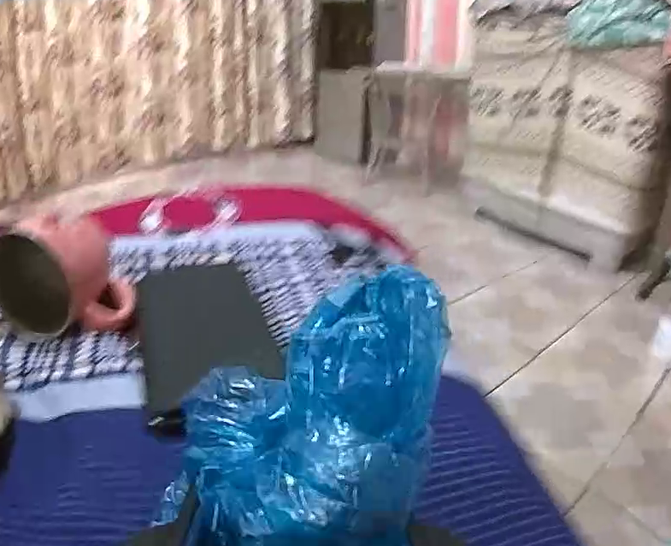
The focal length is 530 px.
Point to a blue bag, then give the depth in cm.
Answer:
(315, 435), 9.7 cm

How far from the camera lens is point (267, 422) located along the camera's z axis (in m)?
0.112

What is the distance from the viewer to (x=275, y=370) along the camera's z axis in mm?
265

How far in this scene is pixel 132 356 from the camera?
29.2 centimetres

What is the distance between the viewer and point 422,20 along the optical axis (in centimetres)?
253.5

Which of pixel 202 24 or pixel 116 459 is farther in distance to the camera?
pixel 202 24

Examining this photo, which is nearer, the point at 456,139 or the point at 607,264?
the point at 607,264

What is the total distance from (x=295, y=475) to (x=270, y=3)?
9.479 feet

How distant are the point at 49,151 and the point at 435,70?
5.847 ft

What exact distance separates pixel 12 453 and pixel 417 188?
2306mm

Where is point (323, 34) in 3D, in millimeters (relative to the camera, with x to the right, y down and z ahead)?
(-44, -1312, 2687)

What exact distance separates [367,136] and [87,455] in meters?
2.591

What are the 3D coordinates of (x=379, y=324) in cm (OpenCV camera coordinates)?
(0.9, 1.0, 10.3)

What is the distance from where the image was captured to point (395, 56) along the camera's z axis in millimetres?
2594

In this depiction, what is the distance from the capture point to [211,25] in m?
2.419

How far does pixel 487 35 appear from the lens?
1823mm

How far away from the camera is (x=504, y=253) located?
1791 millimetres

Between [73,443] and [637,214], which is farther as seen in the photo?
[637,214]
